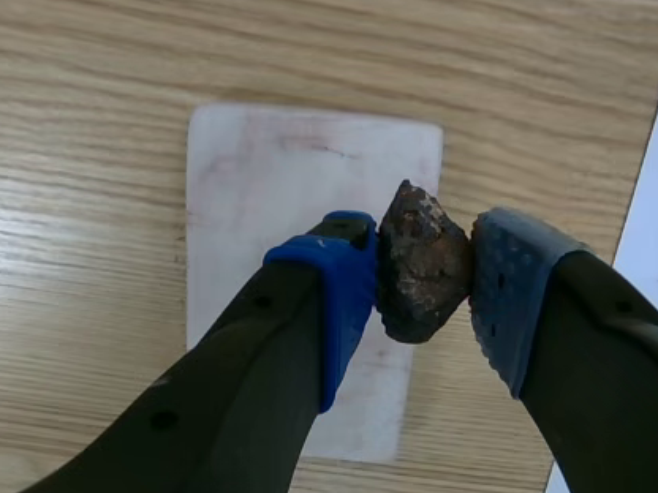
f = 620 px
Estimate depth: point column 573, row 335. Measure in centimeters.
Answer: Approximately 9.8 centimeters.
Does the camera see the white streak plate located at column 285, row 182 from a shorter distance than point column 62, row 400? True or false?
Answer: true
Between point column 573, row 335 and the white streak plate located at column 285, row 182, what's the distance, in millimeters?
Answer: Roughly 80 millimeters.
